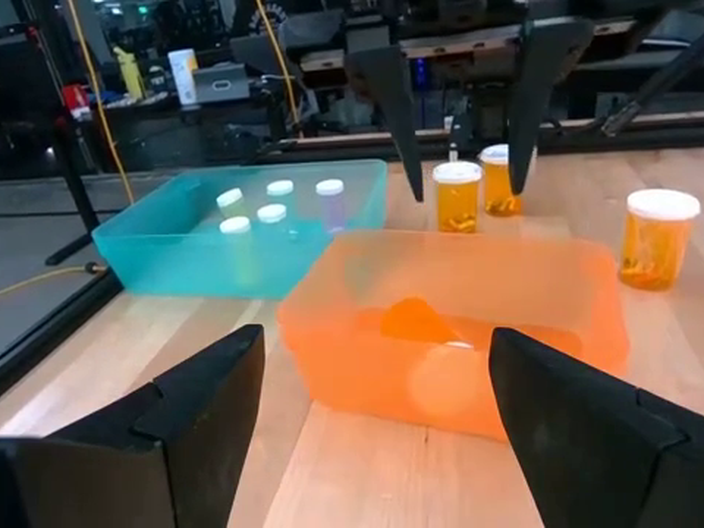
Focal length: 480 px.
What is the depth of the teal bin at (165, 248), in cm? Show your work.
True size ≈ 27.6 cm
Edge pixels: (94, 241), (381, 226)
Size in the image = √((381 − 94)² + (241 − 226)²) = 287 px
Distance = focal length × true size / size in the image = 480 × 27.6 / 287 = 46.2 cm
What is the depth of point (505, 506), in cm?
23.6
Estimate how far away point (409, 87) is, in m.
0.249
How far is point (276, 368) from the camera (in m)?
0.352
